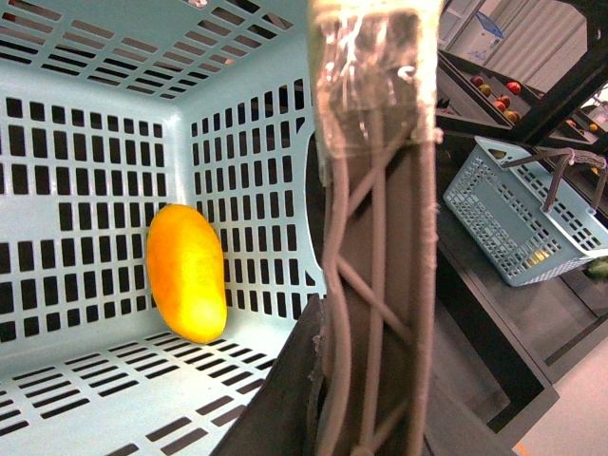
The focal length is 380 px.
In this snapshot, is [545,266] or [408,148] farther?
[545,266]

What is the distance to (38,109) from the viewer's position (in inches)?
10.80

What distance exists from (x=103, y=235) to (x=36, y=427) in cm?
14.2

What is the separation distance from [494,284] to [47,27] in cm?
104.8

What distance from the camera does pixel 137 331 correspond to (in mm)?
318

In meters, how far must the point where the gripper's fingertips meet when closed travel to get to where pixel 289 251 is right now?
0.183

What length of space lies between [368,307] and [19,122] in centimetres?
30.8

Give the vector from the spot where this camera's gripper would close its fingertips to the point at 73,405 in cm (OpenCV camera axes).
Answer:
(-14.5, 8.1, 12.1)

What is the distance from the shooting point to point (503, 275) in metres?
1.032

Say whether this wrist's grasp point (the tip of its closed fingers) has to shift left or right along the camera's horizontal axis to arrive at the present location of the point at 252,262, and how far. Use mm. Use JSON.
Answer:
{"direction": "left", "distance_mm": 51}

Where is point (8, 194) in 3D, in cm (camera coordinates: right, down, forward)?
(-20.3, -2.6, 25.7)

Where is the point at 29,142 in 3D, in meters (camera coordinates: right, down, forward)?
(-0.194, -0.064, 0.266)

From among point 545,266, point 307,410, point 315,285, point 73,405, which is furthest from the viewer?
point 545,266

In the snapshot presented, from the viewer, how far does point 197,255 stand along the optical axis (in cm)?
29.8

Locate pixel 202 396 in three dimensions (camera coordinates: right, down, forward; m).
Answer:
(-0.063, 0.102, 0.234)

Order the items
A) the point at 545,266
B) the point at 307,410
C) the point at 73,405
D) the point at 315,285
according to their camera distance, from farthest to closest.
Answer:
the point at 545,266 → the point at 315,285 → the point at 73,405 → the point at 307,410

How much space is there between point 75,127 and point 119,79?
0.165 ft

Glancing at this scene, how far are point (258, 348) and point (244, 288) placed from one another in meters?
0.050

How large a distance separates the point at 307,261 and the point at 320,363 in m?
0.204

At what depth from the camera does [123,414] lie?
0.218 metres

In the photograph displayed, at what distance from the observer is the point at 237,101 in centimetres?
30.0

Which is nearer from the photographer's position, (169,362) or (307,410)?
(307,410)

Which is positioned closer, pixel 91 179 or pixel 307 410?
pixel 307 410

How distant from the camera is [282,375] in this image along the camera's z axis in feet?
0.233

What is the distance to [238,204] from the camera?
1.045 feet

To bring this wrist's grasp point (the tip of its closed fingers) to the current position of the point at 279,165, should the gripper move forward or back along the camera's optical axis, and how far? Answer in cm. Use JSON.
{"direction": "forward", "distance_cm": 17.6}

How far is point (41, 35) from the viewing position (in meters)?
0.226
